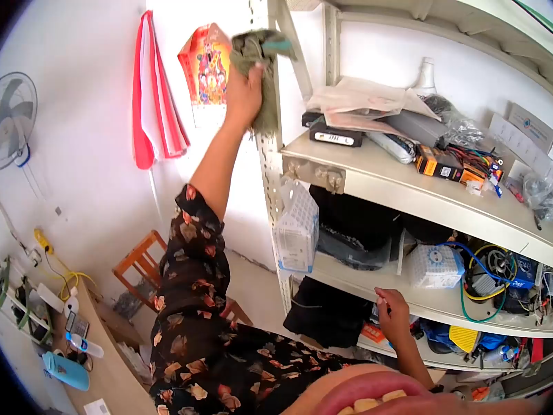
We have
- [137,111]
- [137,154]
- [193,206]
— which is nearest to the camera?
[193,206]

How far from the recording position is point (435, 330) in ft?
2.213

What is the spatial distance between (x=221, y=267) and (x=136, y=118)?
3.748 feet

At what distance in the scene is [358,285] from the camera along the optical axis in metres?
0.561

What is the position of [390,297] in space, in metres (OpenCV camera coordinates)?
(0.242, 0.198, 0.383)

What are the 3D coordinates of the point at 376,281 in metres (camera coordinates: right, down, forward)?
(0.292, 0.222, 0.552)

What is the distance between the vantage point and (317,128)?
0.428 metres

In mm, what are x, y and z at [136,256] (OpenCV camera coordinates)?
(-743, 265, 932)

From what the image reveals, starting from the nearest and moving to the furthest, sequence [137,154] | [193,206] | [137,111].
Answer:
[193,206] → [137,111] → [137,154]

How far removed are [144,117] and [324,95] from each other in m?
1.060

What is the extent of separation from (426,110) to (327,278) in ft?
1.768

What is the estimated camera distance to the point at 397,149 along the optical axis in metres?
0.358

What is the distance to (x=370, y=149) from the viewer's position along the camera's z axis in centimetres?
42.0

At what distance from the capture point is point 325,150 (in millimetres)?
447

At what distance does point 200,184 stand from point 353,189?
26.5cm

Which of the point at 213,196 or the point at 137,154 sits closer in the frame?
the point at 213,196

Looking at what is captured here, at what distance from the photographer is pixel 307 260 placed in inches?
19.53

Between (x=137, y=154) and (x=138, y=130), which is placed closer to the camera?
(x=138, y=130)

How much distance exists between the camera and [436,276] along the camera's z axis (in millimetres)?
470

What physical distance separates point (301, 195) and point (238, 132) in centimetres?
22.2

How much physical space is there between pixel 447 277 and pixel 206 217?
2.158 feet

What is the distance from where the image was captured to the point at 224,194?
0.348 meters
